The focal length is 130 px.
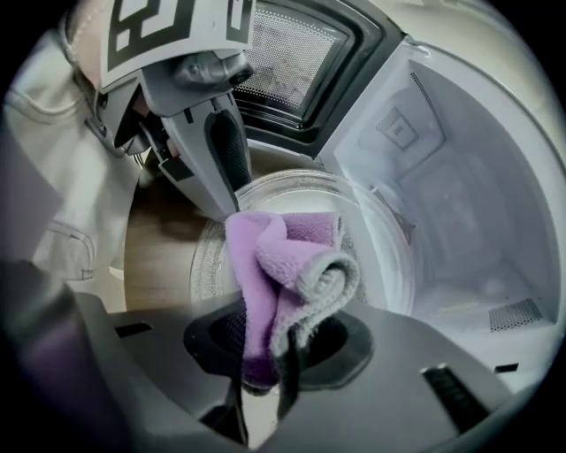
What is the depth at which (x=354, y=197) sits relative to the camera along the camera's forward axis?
16.9 cm

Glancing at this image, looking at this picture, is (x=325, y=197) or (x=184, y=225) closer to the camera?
(x=184, y=225)

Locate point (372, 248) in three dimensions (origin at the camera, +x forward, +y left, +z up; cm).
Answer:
(14.7, -11.1, -2.9)

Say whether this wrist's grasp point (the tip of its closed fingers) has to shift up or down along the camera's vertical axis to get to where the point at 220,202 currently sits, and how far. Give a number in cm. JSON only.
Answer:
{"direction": "up", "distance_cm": 7.1}

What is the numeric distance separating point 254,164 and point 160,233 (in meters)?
0.157

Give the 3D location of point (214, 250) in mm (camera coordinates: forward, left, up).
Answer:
(125, 70, -26)

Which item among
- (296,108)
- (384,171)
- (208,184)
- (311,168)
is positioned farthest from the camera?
(384,171)

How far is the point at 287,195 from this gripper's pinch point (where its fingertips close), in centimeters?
10.5

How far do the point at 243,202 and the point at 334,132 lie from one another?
175 mm

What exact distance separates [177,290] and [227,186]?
0.111 meters

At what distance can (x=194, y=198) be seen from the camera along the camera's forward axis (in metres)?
0.093

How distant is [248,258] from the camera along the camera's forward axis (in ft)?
0.296

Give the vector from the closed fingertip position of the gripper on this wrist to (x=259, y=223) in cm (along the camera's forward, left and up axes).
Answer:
(0.6, 1.3, 5.4)

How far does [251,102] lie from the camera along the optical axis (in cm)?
14.5

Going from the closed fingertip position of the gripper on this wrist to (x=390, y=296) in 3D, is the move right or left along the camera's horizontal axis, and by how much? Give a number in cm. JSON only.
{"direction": "right", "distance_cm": 13.8}

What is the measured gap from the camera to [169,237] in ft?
0.379

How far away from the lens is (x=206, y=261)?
0.119 metres

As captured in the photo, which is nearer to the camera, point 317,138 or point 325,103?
point 325,103

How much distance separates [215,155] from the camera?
86mm

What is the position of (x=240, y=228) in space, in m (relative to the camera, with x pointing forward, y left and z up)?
(0.109, 0.036, -0.003)

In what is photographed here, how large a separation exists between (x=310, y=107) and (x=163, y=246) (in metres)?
0.255

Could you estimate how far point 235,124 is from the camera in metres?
0.109

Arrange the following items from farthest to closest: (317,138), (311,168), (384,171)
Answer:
(384,171), (311,168), (317,138)

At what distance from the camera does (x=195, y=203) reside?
0.098m

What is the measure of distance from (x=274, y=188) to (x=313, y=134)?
0.382 feet

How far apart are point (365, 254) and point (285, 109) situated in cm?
22.9
